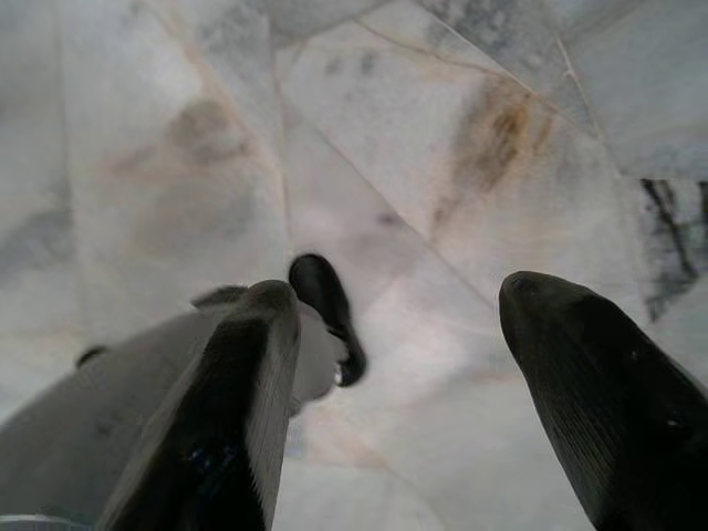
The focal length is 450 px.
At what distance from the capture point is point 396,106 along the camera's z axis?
0.642 metres

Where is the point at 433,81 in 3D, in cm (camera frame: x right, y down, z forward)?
(11.4, -25.8, 63.9)

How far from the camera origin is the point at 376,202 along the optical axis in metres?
0.650

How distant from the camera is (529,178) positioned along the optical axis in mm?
642

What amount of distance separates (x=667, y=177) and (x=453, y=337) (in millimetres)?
387

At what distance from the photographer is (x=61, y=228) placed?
0.665 meters

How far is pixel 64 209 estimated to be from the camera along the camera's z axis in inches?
26.13

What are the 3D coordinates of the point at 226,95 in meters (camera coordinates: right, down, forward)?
(-0.186, -0.241, 0.648)

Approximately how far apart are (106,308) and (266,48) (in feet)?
1.486

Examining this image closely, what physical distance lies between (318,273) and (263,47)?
1.110 ft

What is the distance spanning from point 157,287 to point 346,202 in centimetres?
30.9

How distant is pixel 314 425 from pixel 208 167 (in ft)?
1.357

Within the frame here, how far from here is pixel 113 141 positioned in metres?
0.656

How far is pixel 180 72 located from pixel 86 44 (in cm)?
14.6

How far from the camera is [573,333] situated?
70mm

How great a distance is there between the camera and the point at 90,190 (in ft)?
2.168

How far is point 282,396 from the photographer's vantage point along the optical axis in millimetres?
80

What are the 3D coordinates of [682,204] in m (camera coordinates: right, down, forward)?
(0.473, -0.082, 0.638)
